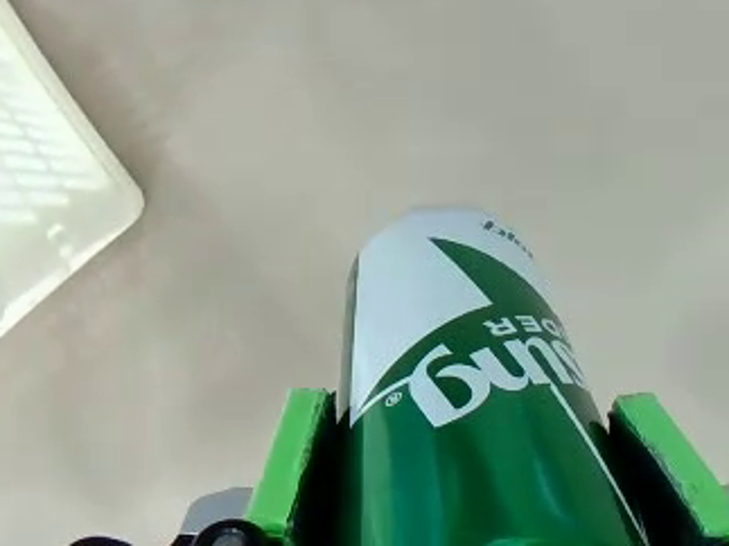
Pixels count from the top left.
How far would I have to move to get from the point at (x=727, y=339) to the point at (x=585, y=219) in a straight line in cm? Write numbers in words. twelve centimetres
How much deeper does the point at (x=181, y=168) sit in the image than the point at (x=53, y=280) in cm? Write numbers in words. seven centimetres
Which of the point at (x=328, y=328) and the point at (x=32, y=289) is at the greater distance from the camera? the point at (x=328, y=328)
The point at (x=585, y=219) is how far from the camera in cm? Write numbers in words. forty-four centimetres
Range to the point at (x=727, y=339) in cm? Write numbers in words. forty-five centimetres
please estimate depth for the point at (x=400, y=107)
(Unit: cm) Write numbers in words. forty-four centimetres
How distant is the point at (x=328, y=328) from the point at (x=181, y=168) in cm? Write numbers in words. thirteen centimetres
